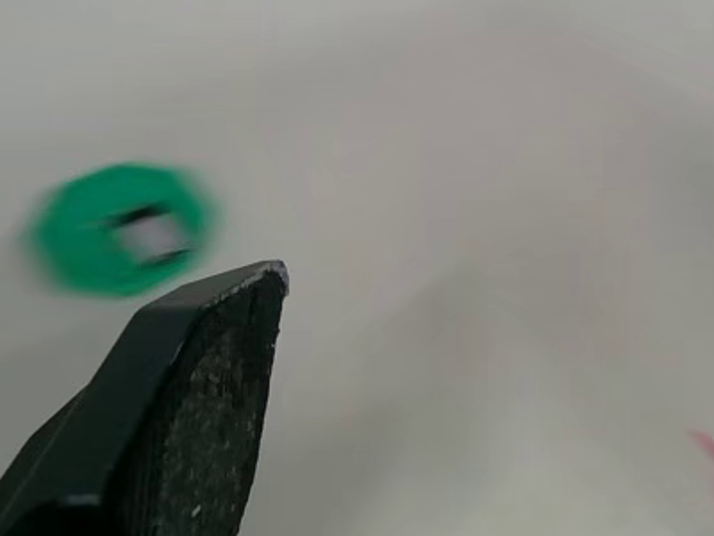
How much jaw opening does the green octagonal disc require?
0.046m
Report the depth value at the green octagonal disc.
0.197m
